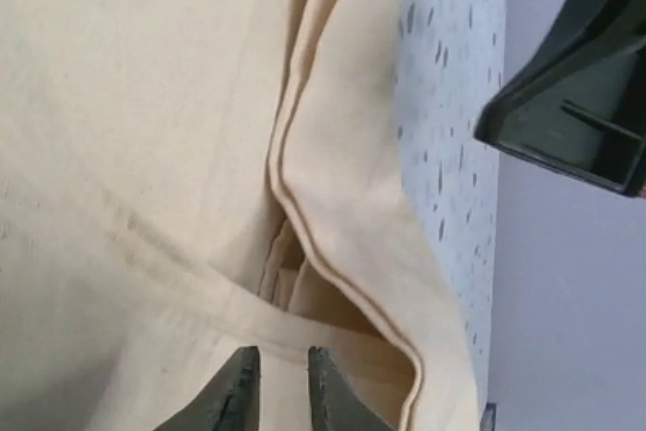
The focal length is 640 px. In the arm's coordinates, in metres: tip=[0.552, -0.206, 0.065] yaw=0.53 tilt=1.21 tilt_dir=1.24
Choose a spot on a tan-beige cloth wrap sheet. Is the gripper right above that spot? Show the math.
Tan-beige cloth wrap sheet: pixel (93, 164)
Spot straight below the gripper: (120, 322)
Offset right in the image ≈ -0.010 m
Offset up in the image ≈ 0.043 m
Image right, in the arm's axes = (cos(yaw), sin(yaw)) = (cos(0.53), sin(0.53)) = (0.863, 0.506)
Image up, in the arm's axes = (-sin(yaw), cos(yaw)) = (-0.506, 0.863)
Move = offset right * image right + offset up * image up = -0.010 * (0.863, 0.506) + 0.043 * (-0.506, 0.863) = (-0.030, 0.032) m
Target = tip + move = (0.552, -0.206) + (-0.030, 0.032) = (0.522, -0.174) m
Distance to move = sqrt((-0.030)^2 + 0.032^2) = 0.044 m
Lined up (within 0.02 m)? 0.044 >= 0.02, so no
